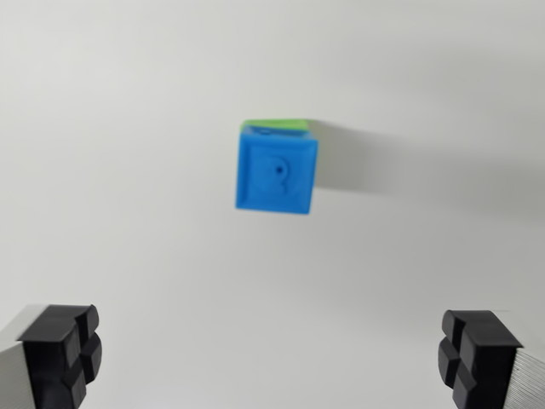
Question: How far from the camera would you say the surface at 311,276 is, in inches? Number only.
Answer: 16.7

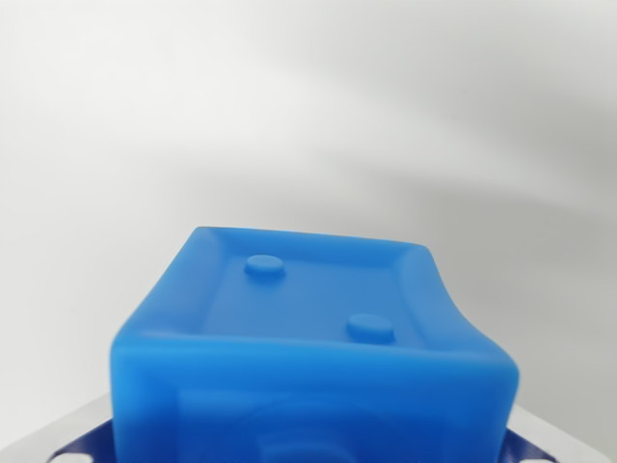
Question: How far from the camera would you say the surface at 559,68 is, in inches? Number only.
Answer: 8.3

